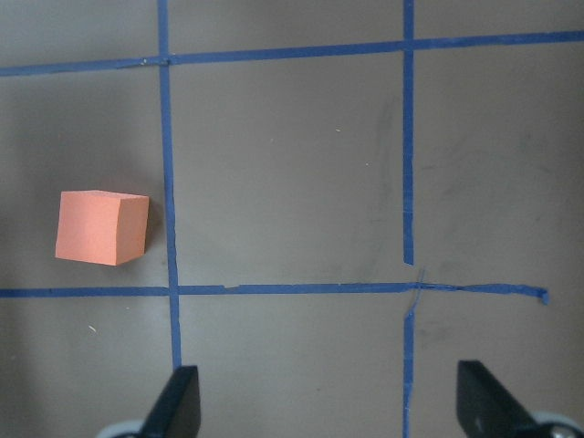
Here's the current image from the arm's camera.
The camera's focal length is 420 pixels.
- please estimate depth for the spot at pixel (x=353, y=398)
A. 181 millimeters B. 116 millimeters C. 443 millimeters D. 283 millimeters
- C
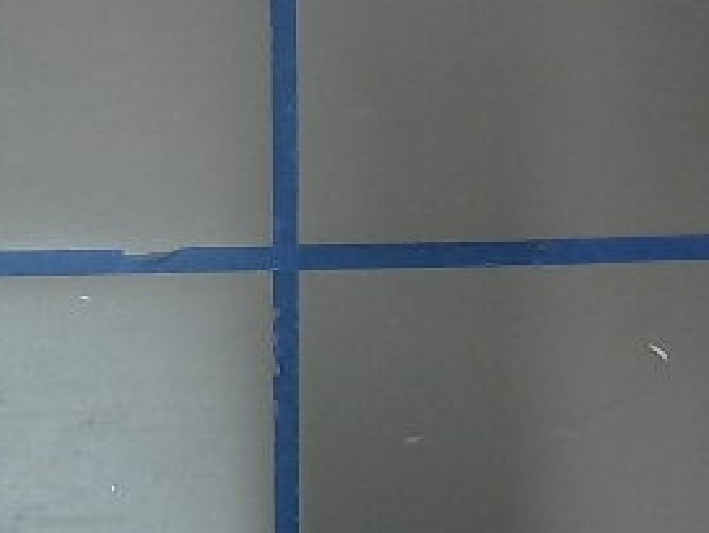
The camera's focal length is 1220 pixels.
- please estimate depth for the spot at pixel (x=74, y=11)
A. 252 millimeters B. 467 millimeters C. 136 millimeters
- B
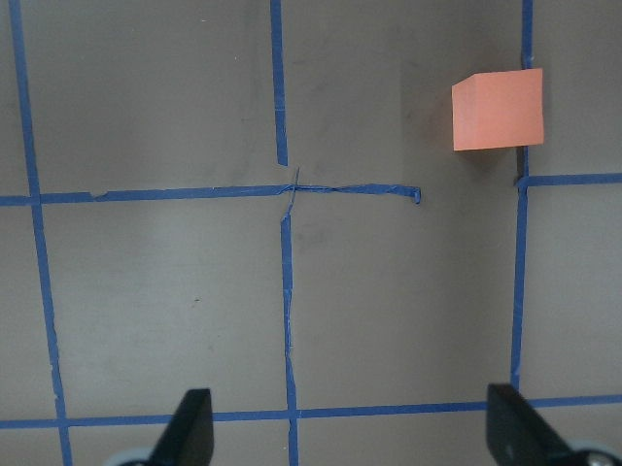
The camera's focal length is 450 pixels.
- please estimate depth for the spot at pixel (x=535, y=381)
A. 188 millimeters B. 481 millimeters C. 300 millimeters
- B
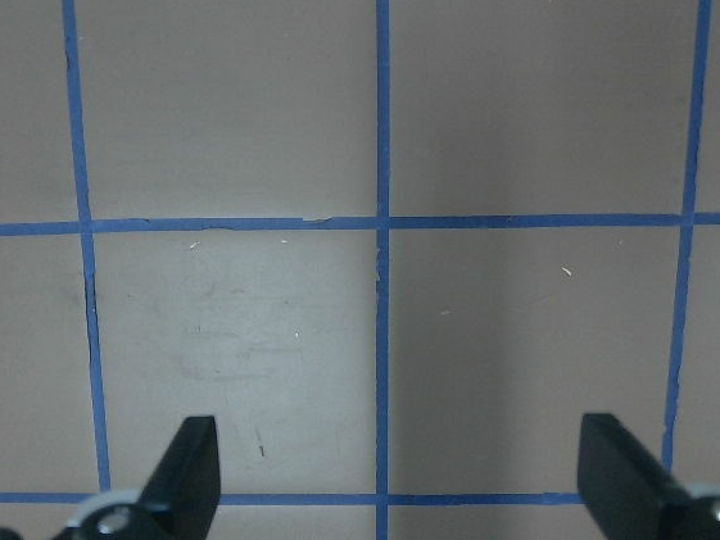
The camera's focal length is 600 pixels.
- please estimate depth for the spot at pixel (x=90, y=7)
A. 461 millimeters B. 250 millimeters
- A
